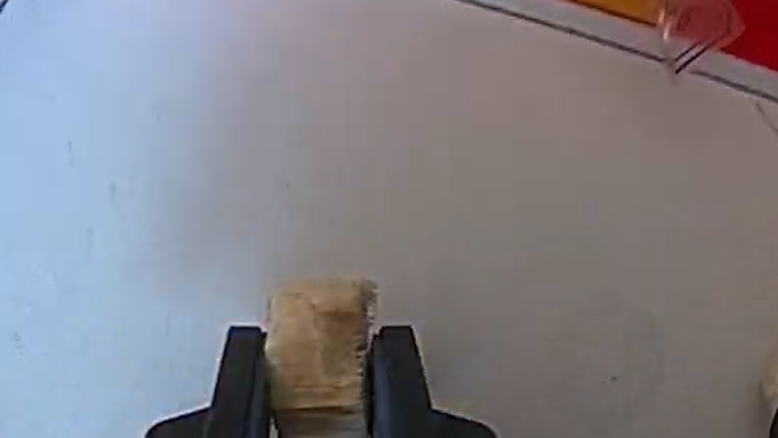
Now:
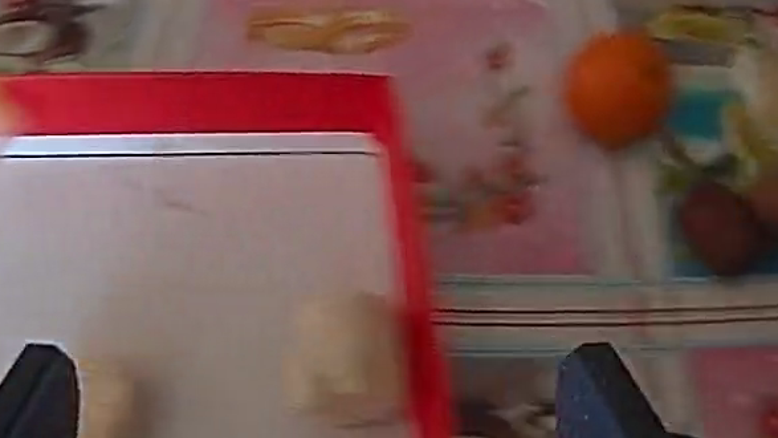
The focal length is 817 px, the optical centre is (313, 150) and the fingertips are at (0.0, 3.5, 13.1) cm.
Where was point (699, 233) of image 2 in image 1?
out of view
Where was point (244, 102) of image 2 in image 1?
out of view
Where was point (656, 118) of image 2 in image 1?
out of view
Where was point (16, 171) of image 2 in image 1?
[668, 82]
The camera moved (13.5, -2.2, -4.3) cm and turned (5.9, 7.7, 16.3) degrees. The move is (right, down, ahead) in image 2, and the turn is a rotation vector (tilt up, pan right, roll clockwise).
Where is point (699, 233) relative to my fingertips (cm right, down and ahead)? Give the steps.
Match in image 1: out of view, so can't triangulate
Estimated depth ≈ 19.9 cm
Right of the camera ≈ 10.3 cm
Down from the camera ≈ 2.2 cm
Offset = (right, down, depth) − fingertips = (10.3, 2.2, 19.9) − (0.0, 3.5, 13.1) = (10.3, -1.3, 6.8) cm
Between the fingers? no
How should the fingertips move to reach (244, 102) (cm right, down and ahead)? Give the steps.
Match in image 1: out of view, so can't triangulate
Estimated depth ≈ 22.0 cm
Right of the camera = (x − centre x) × depth / focal length = (244 − 313) × 22.0 / 817 = -1.9 cm
Down from the camera = (y − centre y) × depth / focal length = (102 − 150) × 22.0 / 817 = -1.3 cm
Offset = (right, down, depth) − fingertips = (-1.9, -1.3, 22.0) − (0.0, 3.5, 13.1) = (-1.9, -4.8, 8.9) cm
Between the fingers? no
